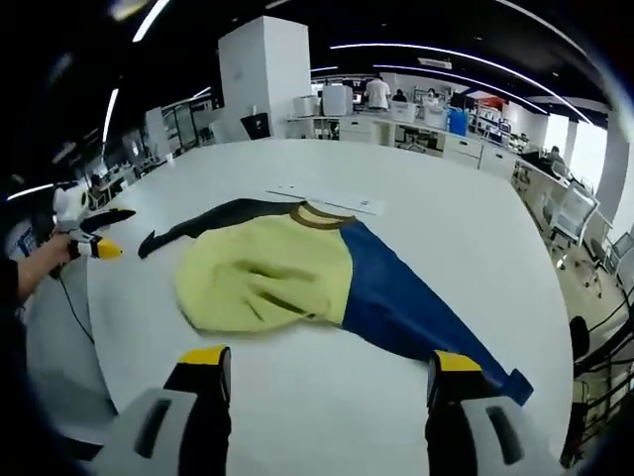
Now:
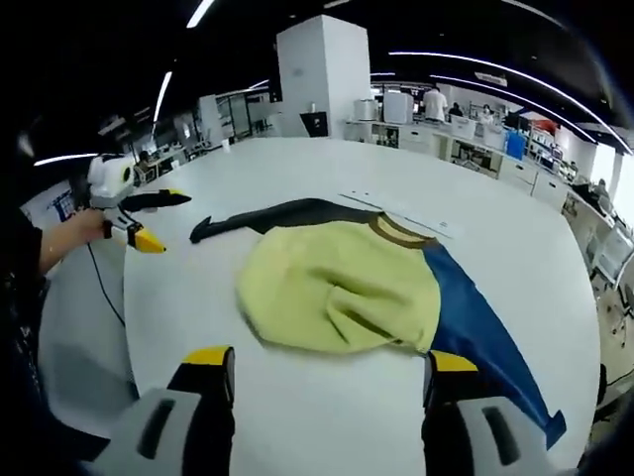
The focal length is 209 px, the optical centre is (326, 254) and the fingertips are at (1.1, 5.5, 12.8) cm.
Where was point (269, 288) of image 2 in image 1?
[200, 285]
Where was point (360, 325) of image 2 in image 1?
[275, 305]
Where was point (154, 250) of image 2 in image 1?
[113, 255]
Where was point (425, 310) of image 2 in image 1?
[335, 284]
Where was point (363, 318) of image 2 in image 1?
[277, 299]
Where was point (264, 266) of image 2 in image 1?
[195, 265]
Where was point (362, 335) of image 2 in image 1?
[277, 314]
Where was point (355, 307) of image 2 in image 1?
[270, 290]
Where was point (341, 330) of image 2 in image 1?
[257, 311]
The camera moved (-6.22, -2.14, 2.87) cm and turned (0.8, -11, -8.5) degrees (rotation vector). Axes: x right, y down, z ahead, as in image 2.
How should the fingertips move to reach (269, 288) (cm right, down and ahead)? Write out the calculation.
Match in image 1: (200, 285)
Lens distortion: too large to triangulate
Estimated depth ≈ 27.4 cm
Right of the camera ≈ -7.8 cm
Down from the camera ≈ 4.6 cm
Offset = (right, down, depth) - fingertips = (-7.8, 4.6, 27.4) - (1.1, 5.5, 12.8) = (-8.9, -0.9, 14.6) cm
Between the fingers? no
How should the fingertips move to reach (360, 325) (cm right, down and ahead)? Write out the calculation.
Match in image 1: (275, 305)
Lens distortion: too large to triangulate
Estimated depth ≈ 21.8 cm
Right of the camera ≈ 3.7 cm
Down from the camera ≈ 7.8 cm
Offset = (right, down, depth) - fingertips = (3.7, 7.8, 21.8) - (1.1, 5.5, 12.8) = (2.6, 2.3, 9.0) cm
Between the fingers? no
